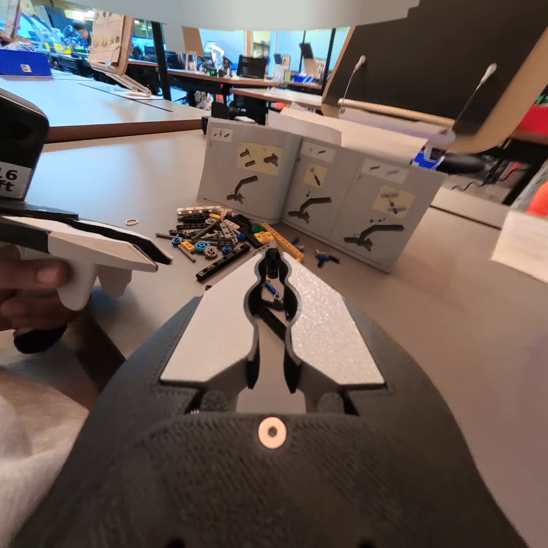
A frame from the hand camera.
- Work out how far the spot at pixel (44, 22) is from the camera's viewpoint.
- ~390.7 cm.
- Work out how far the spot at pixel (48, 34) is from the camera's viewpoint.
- ~390.5 cm.
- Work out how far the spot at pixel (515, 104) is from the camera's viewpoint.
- ~32.6 cm.
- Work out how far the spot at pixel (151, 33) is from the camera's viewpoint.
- ~413.5 cm.
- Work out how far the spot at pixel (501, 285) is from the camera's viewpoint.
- ~31.0 cm.
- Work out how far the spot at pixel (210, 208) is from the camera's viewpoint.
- ~38.3 cm.
